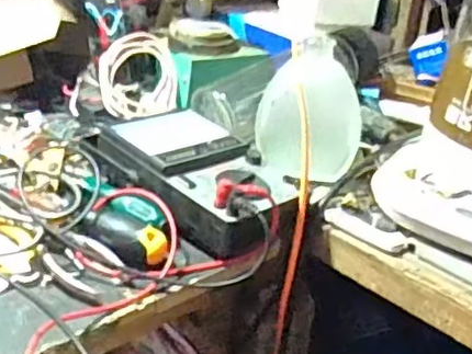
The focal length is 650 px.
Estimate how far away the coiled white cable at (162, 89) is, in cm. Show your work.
Opposite edges: (137, 31), (137, 118)
Actual size ~ 9.6 cm
Size in pixels = 118 - 31 = 87 px
Distance from the camera = focal length * actual size / size in pixels = 650 * 9.6 / 87 = 71.7 cm
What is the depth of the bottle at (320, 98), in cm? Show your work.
Opposite edges: (316, 35), (316, 182)
Actual size ~ 13.5 cm
Size in pixels = 182 - 35 = 147 px
Distance from the camera = focal length * actual size / size in pixels = 650 * 13.5 / 147 = 59.7 cm
